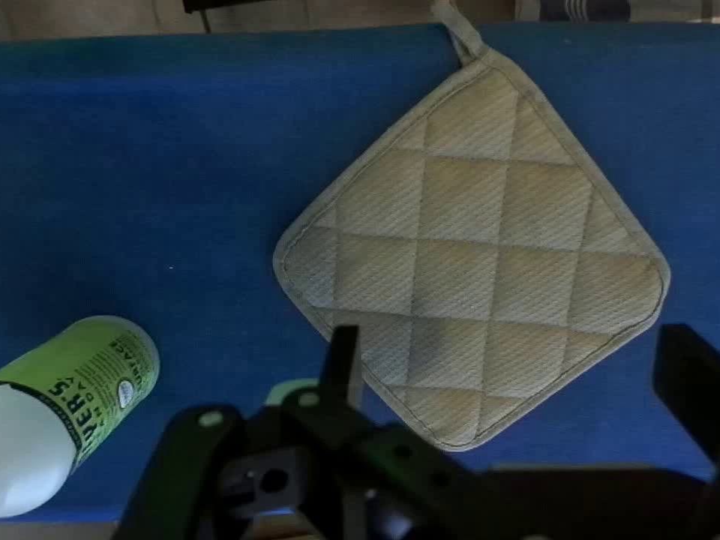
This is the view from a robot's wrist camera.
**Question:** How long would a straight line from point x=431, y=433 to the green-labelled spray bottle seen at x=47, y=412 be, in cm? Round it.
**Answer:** Looks like 24 centimetres.

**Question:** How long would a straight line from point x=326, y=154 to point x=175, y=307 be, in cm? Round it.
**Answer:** Looks like 15 centimetres.

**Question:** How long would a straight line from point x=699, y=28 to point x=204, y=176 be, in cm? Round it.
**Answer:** Looks like 32 centimetres.

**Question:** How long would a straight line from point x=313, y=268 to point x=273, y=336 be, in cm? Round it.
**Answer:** Looks like 6 centimetres.

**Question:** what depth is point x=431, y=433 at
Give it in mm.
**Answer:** It's roughly 400 millimetres from the lens.

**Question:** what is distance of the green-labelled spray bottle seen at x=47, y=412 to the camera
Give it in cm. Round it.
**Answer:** The camera is 29 centimetres from the green-labelled spray bottle seen at x=47, y=412.

